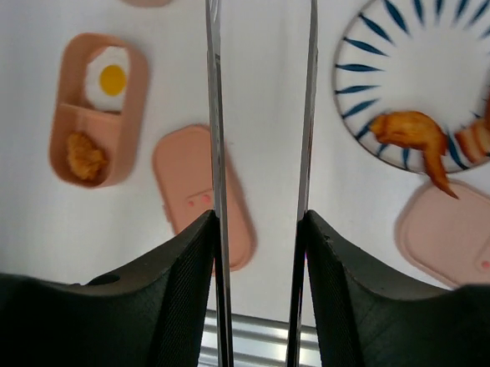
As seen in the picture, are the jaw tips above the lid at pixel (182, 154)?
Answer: No.
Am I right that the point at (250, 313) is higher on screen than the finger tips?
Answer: No.
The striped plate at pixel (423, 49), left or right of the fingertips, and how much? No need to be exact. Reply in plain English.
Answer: I'd say 168 mm to the right.
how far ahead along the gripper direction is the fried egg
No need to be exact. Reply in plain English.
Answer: 290 mm more.
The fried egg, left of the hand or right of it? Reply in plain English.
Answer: For the fried egg, it's left.
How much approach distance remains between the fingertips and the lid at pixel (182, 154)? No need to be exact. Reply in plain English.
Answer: That'd be 196 mm.
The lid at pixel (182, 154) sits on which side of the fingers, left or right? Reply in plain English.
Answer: Left, judging by the image.
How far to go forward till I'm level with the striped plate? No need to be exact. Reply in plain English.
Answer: Estimated 232 mm.
